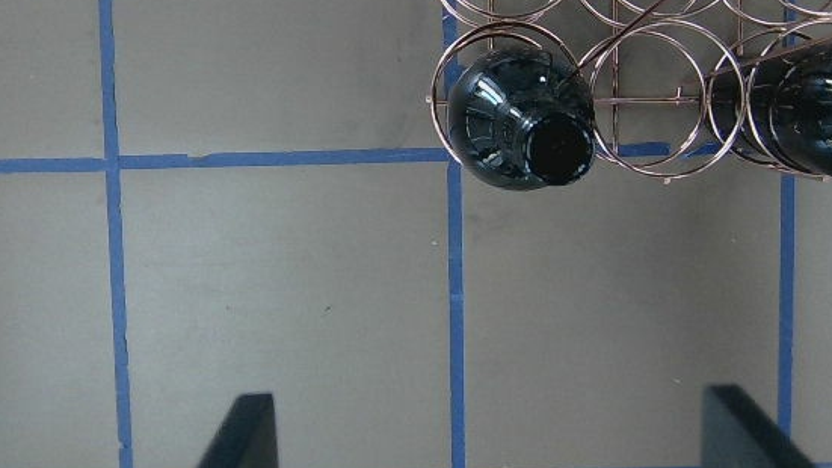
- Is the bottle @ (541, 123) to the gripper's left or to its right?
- right
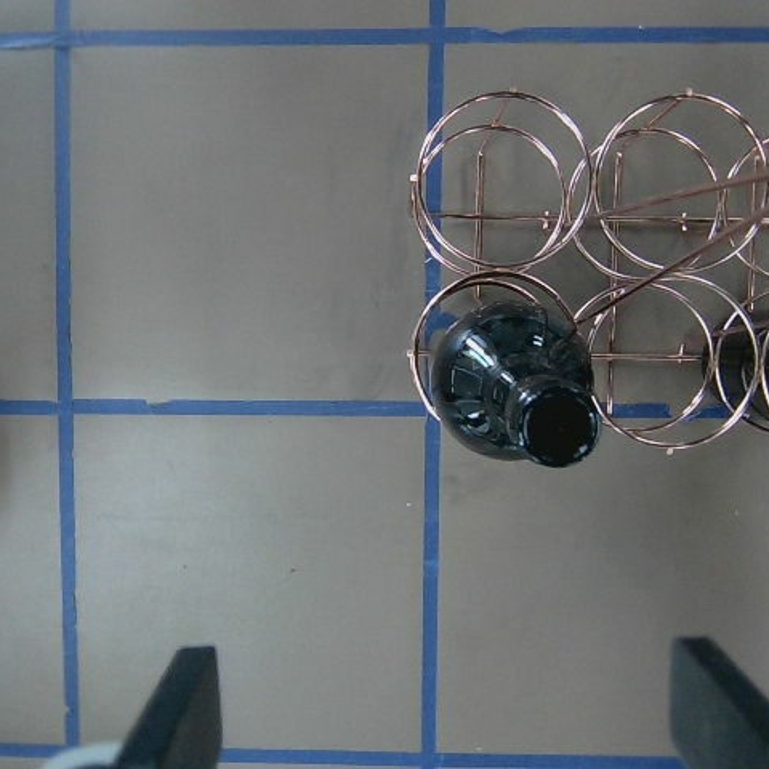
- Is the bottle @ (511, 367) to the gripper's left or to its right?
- right
